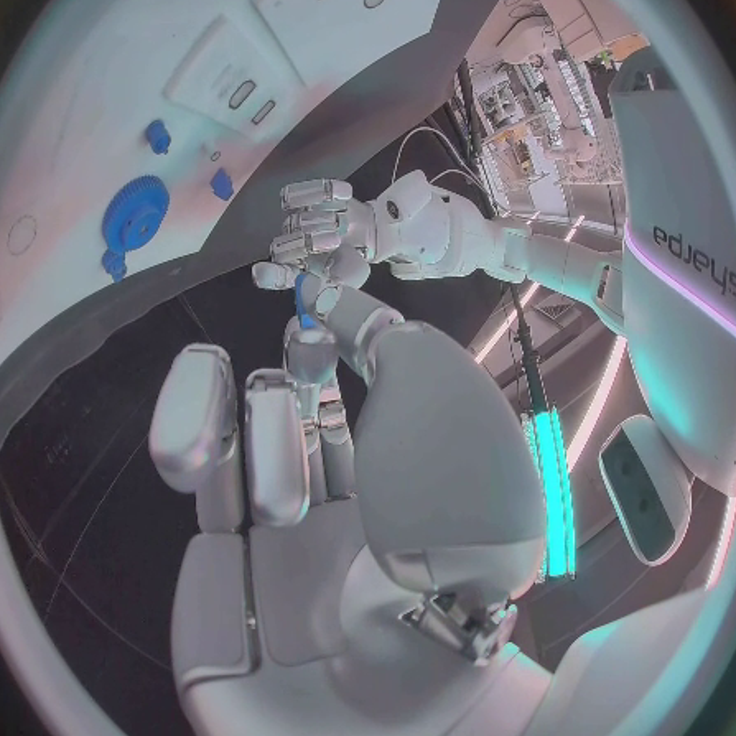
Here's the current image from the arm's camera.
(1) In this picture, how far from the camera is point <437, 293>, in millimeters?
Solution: 1213 mm.
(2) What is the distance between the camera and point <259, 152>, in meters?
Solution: 0.190 m.
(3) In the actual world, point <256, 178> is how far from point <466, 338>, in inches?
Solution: 56.1 in.
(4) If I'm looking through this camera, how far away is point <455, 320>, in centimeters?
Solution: 133.1 cm.
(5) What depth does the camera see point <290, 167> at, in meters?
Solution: 0.277 m.
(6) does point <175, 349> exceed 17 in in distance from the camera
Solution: Yep.
